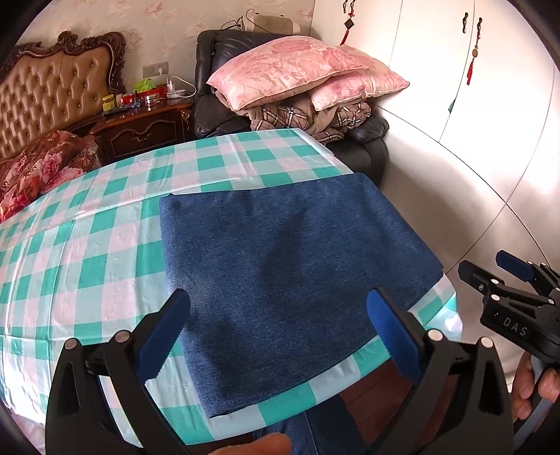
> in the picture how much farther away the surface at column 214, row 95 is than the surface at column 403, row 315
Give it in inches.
Close to 32.1 inches.
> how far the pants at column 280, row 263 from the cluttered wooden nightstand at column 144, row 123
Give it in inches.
Straight line: 40.7 inches.
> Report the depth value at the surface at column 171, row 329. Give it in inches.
The surface at column 171, row 329 sits about 3.2 inches away.
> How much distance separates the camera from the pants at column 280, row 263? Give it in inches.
I'd estimate 9.4 inches.
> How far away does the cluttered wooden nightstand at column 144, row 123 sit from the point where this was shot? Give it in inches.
Approximately 31.7 inches.
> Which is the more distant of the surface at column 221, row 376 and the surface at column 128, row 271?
The surface at column 128, row 271, it's more distant.
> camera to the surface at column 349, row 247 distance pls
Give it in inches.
10.2 inches from the camera.
